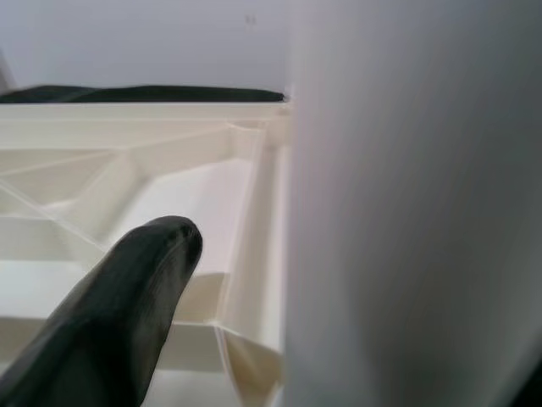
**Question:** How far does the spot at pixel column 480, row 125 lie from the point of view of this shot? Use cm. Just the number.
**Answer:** 7.1

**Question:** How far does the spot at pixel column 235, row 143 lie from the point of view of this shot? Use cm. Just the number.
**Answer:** 29.8

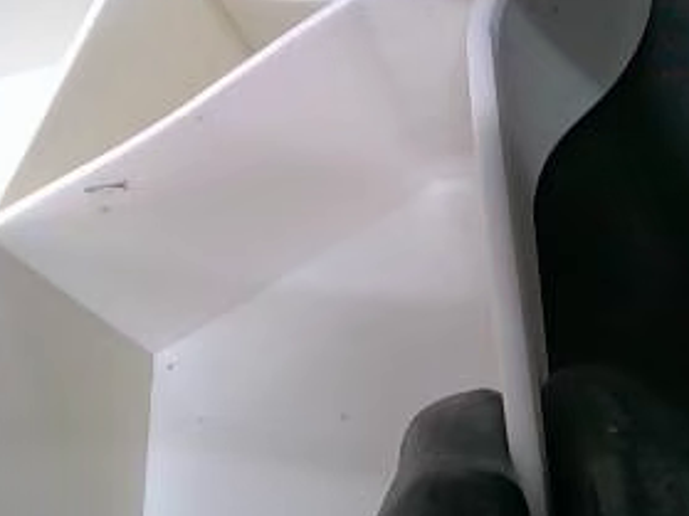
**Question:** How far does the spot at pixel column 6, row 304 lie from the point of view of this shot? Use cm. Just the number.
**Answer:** 12.7

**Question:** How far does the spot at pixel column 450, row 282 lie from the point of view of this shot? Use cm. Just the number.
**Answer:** 12.8

